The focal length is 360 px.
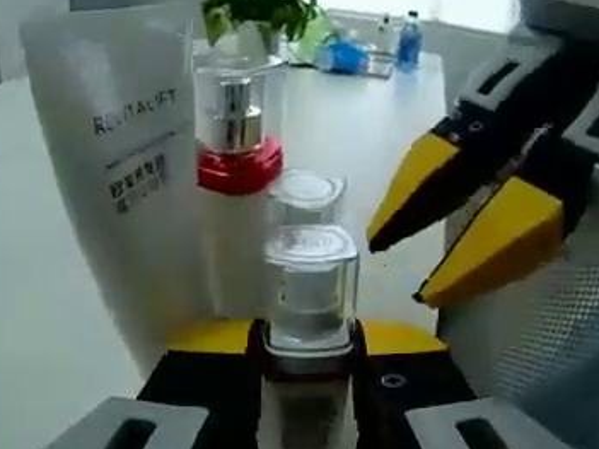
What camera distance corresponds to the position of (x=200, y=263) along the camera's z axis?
12.6 cm

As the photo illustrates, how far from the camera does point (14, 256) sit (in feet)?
0.796

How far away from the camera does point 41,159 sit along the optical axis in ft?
1.290

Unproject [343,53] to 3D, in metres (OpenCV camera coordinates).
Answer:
(0.119, -0.452, 0.882)

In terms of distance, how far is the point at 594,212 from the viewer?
0.090 m

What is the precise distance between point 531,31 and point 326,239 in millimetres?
137

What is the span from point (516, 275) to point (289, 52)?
43.73 inches

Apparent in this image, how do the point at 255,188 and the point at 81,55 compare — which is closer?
the point at 81,55

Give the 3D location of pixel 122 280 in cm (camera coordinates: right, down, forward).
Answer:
(-5.3, 1.9, 9.9)

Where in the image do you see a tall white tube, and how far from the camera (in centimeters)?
[123, 147], 8.4 centimeters

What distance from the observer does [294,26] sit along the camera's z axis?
3.482 feet

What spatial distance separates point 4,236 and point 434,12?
2558 mm

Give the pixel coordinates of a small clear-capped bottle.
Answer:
[311, 289]

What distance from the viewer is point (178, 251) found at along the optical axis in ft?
0.374

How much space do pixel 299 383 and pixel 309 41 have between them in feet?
4.151

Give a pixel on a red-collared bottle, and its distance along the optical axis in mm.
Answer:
(238, 125), 129 mm

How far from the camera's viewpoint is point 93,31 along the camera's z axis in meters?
0.064

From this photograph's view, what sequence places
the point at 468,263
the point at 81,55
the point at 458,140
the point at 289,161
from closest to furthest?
1. the point at 81,55
2. the point at 468,263
3. the point at 458,140
4. the point at 289,161

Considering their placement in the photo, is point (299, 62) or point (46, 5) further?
point (46, 5)

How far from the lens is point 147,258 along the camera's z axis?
0.102m
